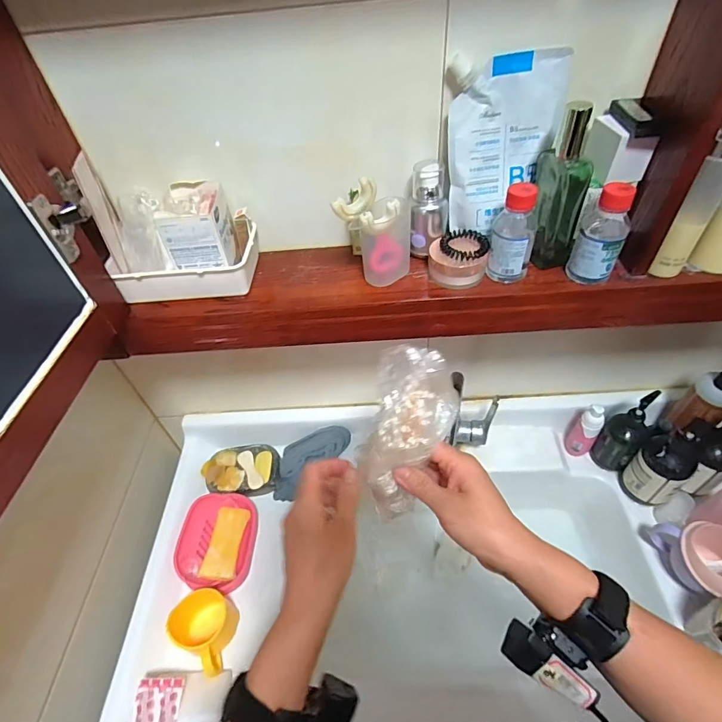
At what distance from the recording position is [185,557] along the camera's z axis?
2.194 feet

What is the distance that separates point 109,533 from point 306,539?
514 mm

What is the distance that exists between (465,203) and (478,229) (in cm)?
3.3

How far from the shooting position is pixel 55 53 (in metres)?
0.401

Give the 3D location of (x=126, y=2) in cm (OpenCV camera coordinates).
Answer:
(-22.2, -34.1, 40.2)

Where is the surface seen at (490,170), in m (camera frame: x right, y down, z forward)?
(0.138, -0.204, 0.454)

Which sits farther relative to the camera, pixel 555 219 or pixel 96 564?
pixel 96 564

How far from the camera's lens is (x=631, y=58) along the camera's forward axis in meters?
0.406

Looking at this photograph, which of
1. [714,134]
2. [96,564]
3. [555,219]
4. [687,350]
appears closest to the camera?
[714,134]

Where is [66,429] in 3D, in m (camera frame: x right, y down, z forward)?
(-0.470, 0.110, 0.677)

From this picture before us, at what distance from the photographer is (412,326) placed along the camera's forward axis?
0.499 m

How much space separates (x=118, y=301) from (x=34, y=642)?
0.476 meters

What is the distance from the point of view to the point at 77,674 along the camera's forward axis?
0.580m

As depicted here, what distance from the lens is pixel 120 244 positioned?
1.623 feet

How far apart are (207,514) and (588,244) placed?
2.263 feet

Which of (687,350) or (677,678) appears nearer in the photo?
(677,678)

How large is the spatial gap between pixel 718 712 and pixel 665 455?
42.8cm

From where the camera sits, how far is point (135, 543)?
722 mm

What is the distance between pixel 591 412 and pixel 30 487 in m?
0.881

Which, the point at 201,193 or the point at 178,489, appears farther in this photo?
the point at 178,489

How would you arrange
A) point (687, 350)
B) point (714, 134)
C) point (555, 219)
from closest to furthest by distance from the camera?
point (714, 134) < point (555, 219) < point (687, 350)

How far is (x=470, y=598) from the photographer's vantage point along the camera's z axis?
75.3cm

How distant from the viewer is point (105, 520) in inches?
27.32
